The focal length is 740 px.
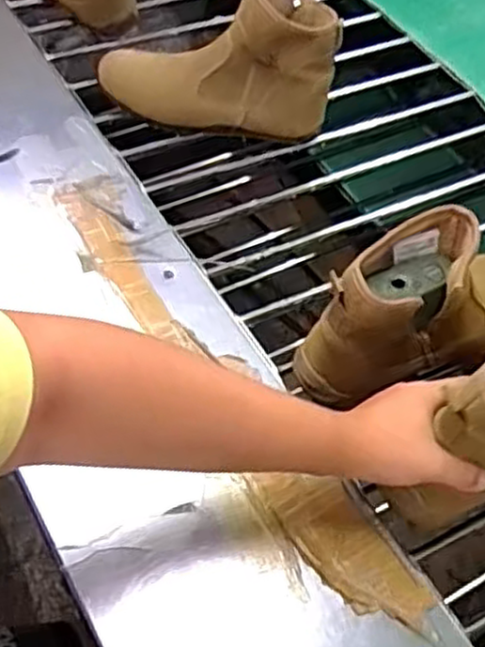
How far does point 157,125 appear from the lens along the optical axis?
91.6 centimetres

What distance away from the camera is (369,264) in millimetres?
609

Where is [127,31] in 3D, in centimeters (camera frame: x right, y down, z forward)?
(-16.2, -40.8, 107.0)

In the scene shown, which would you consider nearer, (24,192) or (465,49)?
(24,192)

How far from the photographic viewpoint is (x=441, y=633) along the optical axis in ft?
1.754

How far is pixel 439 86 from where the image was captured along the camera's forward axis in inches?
41.67

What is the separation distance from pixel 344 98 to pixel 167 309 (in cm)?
47.4

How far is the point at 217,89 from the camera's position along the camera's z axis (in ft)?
2.875

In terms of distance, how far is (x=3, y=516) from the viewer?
1292 millimetres

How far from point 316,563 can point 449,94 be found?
71.6 centimetres

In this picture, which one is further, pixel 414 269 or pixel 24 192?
pixel 24 192

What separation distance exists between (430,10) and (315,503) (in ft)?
2.765

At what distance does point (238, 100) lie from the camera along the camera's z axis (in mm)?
883

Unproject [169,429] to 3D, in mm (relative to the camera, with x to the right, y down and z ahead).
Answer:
(-44, 64, 442)

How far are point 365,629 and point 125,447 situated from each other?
235 millimetres

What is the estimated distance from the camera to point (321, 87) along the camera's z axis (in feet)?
2.871

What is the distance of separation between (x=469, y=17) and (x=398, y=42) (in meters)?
0.126

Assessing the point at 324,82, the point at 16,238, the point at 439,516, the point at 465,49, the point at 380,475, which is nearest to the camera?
the point at 380,475

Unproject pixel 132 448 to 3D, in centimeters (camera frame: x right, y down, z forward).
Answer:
(-6.8, 7.7, 45.2)

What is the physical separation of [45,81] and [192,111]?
24.0 cm

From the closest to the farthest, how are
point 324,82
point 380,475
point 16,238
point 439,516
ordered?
1. point 380,475
2. point 439,516
3. point 16,238
4. point 324,82

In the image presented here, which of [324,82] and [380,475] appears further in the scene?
[324,82]

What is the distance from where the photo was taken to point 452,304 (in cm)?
60.9
